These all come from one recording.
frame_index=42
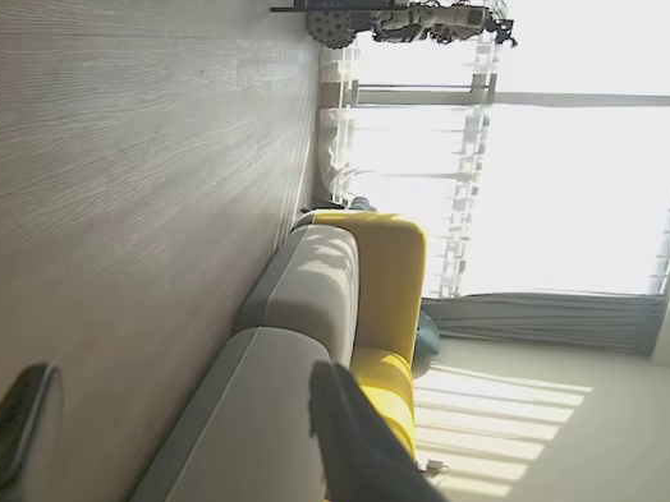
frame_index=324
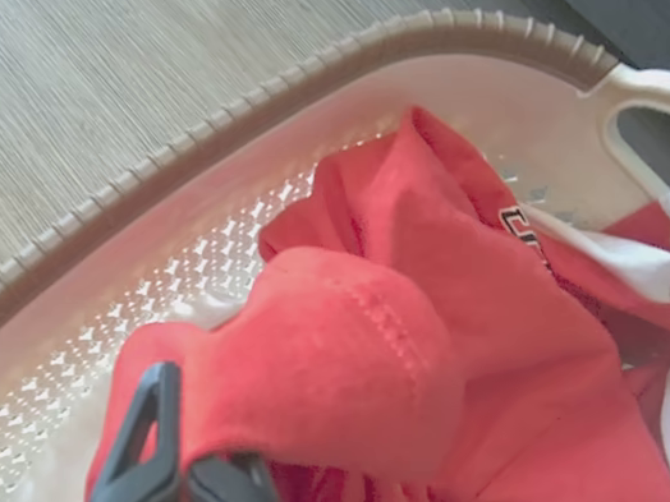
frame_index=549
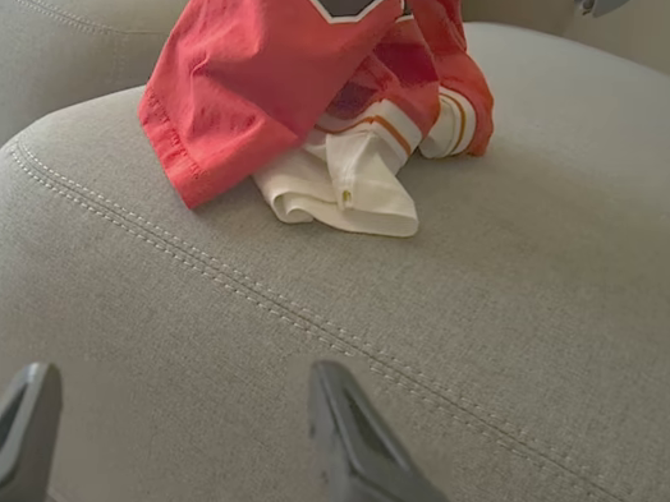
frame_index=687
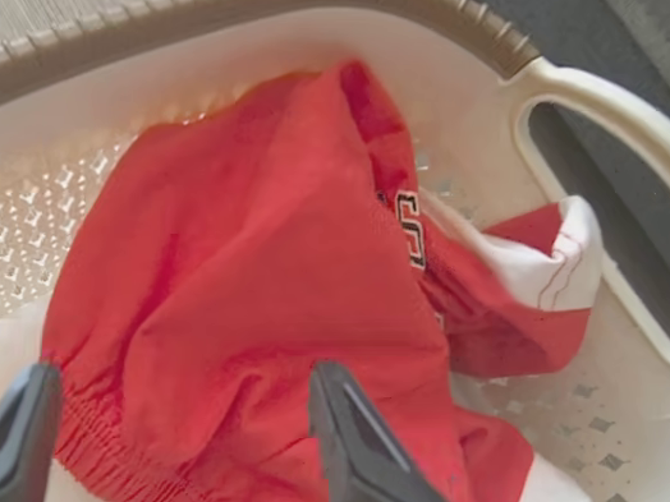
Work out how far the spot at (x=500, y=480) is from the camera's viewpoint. 23 centimetres
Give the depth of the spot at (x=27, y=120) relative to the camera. 16 centimetres
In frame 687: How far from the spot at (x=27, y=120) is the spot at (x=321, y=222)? 9 centimetres
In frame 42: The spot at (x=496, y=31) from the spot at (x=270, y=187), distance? 151 centimetres
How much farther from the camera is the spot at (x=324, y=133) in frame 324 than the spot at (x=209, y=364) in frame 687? 3 centimetres
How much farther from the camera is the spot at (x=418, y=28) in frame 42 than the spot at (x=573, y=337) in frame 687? 306 centimetres
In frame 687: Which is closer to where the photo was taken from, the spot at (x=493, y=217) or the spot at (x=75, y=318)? the spot at (x=75, y=318)
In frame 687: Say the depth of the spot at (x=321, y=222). 20 centimetres
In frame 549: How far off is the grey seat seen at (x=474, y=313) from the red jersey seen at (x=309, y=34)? 17 centimetres
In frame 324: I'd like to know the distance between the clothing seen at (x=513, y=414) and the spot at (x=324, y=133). 11 centimetres
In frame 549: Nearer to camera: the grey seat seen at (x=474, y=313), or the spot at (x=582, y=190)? the grey seat seen at (x=474, y=313)
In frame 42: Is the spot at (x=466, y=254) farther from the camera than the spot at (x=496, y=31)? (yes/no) yes
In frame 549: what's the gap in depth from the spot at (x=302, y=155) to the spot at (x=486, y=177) 8 centimetres
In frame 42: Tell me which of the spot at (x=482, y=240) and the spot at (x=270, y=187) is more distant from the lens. the spot at (x=482, y=240)
